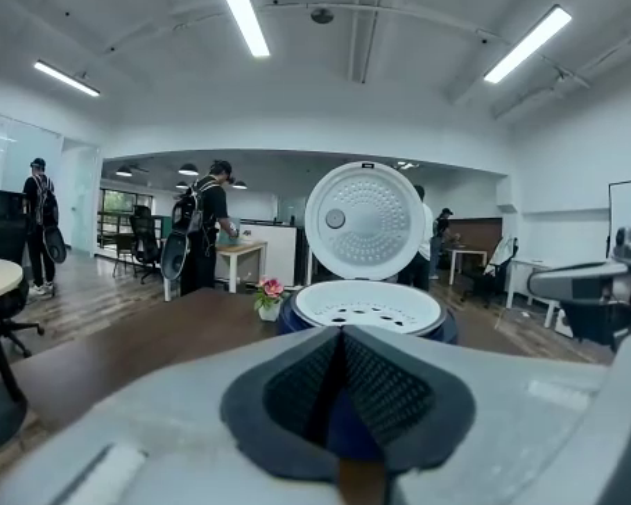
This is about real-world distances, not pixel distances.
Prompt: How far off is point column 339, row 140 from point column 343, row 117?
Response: Measured point to point, point column 343, row 117 and point column 339, row 140 are 0.393 m apart.

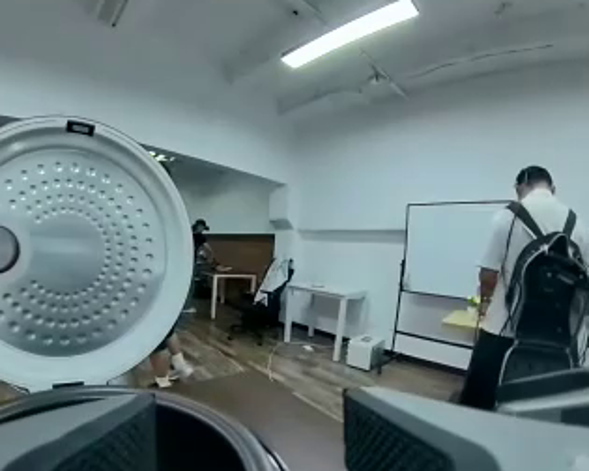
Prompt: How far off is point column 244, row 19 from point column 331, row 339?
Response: Measured point to point, point column 331, row 339 and point column 244, row 19 are 3.772 m apart.

